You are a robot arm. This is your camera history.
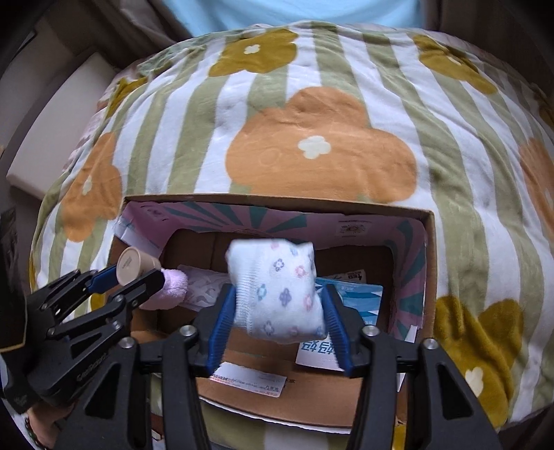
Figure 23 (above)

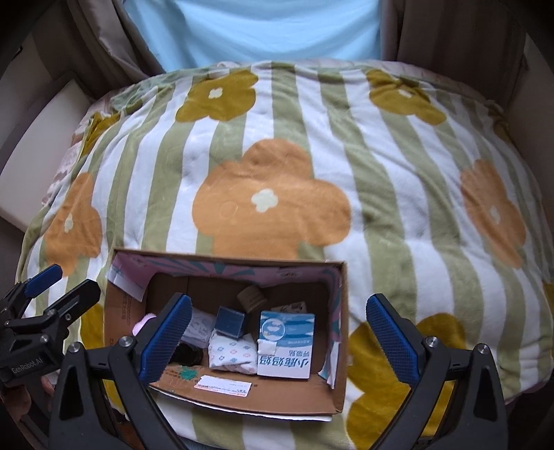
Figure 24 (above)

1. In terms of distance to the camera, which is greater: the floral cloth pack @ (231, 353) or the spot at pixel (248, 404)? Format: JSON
{"estimate": "floral cloth pack @ (231, 353)"}
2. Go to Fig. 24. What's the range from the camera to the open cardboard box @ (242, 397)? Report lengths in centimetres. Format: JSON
{"estimate_cm": 18.4}
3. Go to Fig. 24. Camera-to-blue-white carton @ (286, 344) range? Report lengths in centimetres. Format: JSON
{"estimate_cm": 23.3}
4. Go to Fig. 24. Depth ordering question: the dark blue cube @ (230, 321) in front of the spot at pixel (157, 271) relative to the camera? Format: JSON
{"estimate": true}
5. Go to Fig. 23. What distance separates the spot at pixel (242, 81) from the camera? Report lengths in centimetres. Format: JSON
{"estimate_cm": 36.1}
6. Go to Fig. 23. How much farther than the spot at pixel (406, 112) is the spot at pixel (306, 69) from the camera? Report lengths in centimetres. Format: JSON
{"estimate_cm": 9.6}
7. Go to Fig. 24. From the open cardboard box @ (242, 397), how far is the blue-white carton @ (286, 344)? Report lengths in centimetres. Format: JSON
{"estimate_cm": 8.6}
